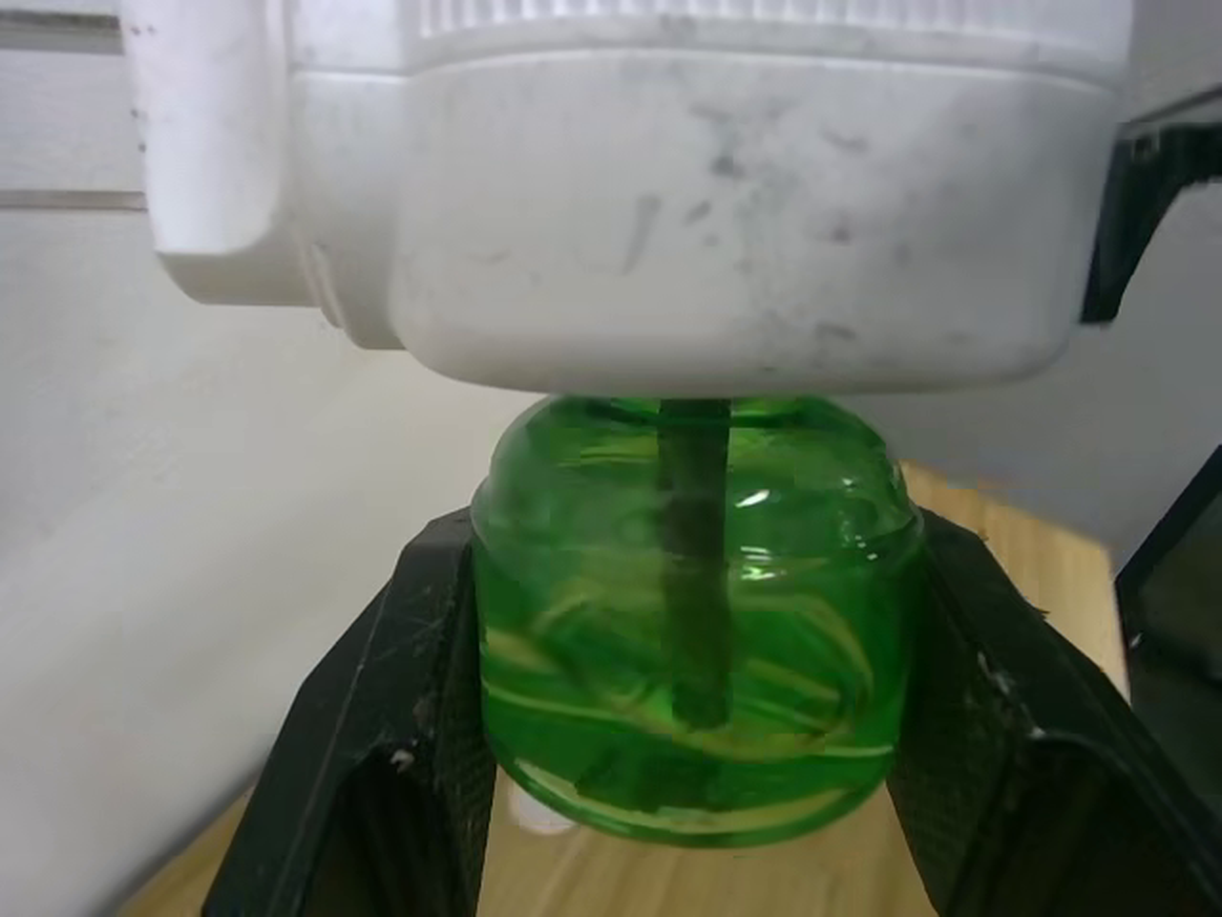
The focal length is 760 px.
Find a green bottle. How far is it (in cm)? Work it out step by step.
Pixel: (631, 654)
Endpoints: (481, 620), (910, 624)
Size in pixels = √((910 - 481)² + (624 - 620)²) = 429 px
Real size ≈ 3.8 cm
Distance from the camera = focal length × real size / size in pixels = 760 × 3.8 / 429 = 6.7 cm
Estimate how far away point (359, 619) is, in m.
0.068
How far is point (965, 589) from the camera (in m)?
0.068
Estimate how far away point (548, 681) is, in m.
0.064
